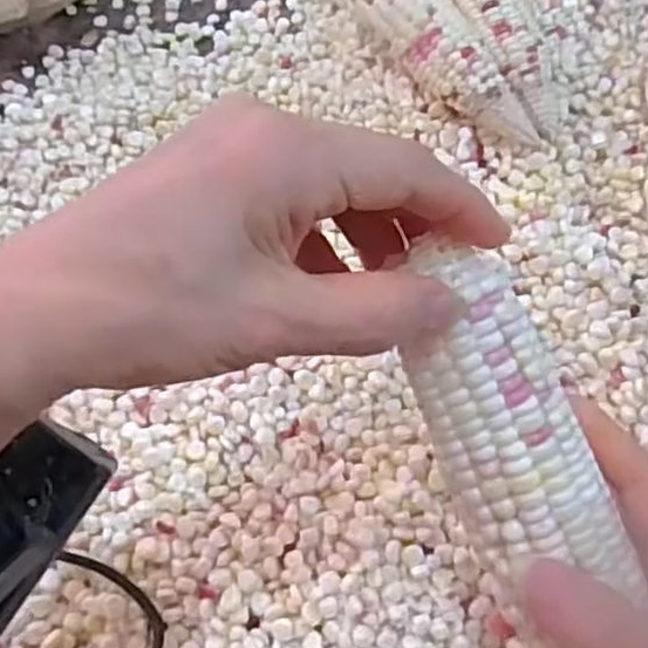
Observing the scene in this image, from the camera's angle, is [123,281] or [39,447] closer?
[123,281]

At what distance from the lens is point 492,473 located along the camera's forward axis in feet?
0.696

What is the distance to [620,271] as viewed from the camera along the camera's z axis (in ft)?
1.353

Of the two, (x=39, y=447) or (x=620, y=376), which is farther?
(x=620, y=376)

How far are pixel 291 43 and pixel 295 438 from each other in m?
0.279

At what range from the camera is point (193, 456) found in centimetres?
39.6

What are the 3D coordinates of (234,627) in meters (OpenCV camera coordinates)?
(-0.040, 0.138, 0.357)

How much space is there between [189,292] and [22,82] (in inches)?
17.81

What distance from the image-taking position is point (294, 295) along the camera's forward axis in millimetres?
177

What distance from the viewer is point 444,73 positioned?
17.14 inches

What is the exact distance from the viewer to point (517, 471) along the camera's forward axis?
21.0cm

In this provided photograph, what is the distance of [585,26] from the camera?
48.8cm

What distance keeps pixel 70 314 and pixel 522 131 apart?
0.329 metres

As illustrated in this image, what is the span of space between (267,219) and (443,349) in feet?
0.213

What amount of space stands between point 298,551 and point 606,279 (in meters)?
0.212

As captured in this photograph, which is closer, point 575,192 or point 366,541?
point 366,541

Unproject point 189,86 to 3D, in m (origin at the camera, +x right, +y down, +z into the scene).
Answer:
(-0.089, -0.158, 0.516)

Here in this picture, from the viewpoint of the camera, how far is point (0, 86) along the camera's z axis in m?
0.550

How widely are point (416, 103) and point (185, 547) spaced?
0.930ft

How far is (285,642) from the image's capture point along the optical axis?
35.4 centimetres

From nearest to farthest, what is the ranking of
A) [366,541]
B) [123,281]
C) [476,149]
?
1. [123,281]
2. [366,541]
3. [476,149]

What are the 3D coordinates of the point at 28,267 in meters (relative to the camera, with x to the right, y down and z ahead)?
(-0.065, -0.012, 0.174)

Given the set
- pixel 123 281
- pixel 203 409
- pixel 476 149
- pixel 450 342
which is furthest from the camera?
pixel 476 149
